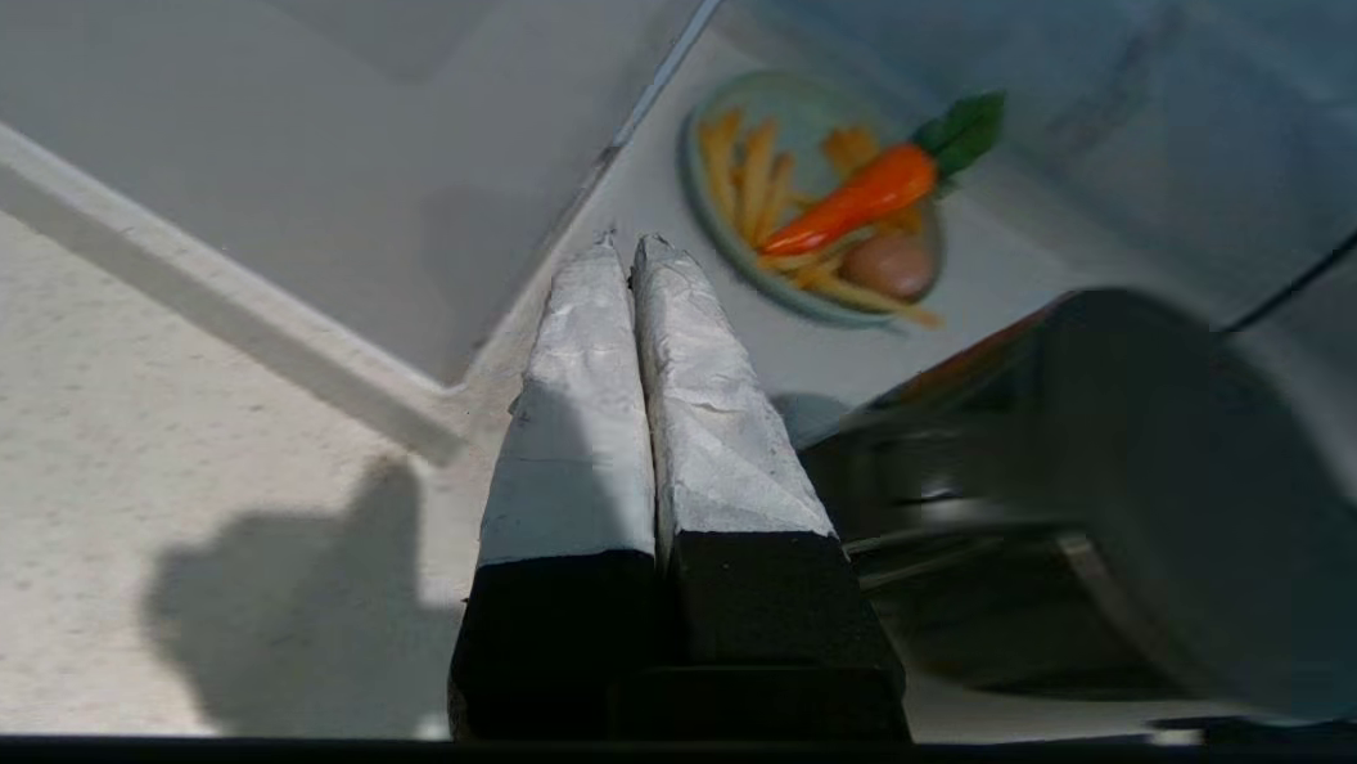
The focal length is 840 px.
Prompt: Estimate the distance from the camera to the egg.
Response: About 540 millimeters.

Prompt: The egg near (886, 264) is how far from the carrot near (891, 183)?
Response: I'd say 62 millimeters.

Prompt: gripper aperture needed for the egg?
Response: About 62 millimeters across.

